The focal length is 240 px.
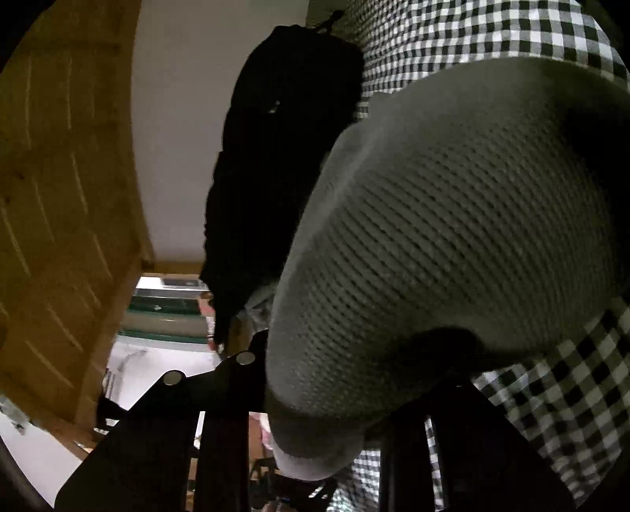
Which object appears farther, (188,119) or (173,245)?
(173,245)

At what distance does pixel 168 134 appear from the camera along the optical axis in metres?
0.90

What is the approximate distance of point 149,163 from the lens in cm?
95.7

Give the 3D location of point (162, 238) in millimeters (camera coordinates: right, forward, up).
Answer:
(-866, 1221, 96)

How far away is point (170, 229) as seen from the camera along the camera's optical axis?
1196 millimetres

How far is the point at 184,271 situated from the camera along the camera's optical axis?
1.35 metres

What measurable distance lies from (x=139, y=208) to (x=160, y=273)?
43.0 cm

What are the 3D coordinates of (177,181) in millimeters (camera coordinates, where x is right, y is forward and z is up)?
(-670, 1052, 373)

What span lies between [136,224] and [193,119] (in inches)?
27.01

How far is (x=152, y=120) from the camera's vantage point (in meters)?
0.83

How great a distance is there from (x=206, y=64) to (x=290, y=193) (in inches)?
35.81

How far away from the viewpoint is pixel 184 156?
990 millimetres

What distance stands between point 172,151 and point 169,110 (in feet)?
0.69

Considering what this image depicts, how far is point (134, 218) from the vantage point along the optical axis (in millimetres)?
1104

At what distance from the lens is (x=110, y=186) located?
0.84 m
